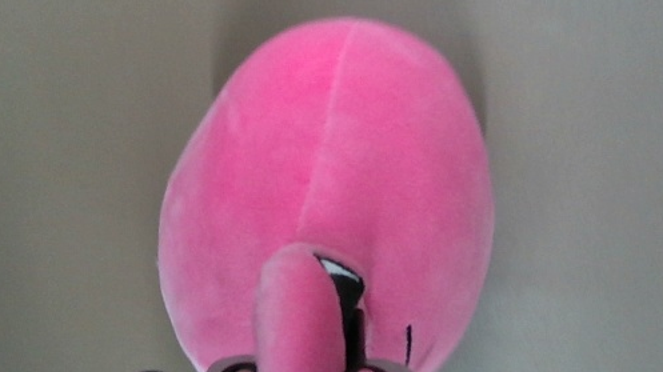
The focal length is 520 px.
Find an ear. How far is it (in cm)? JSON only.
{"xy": [295, 352], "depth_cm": 11.2}
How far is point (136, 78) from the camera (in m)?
0.304
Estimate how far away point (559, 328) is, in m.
0.287
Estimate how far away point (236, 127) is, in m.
0.180
